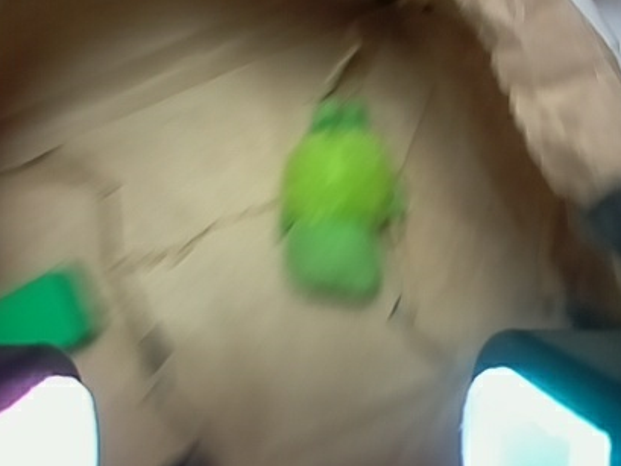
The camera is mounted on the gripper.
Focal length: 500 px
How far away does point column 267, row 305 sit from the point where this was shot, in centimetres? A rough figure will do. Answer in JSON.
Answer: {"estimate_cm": 20}
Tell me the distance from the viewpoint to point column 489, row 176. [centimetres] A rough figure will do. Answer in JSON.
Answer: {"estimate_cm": 21}
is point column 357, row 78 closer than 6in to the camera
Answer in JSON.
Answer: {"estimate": false}
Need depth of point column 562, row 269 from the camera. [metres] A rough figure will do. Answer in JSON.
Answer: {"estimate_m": 0.19}
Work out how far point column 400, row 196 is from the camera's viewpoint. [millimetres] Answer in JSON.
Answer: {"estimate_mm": 200}
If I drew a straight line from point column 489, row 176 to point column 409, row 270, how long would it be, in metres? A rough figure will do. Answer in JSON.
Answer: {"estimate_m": 0.05}
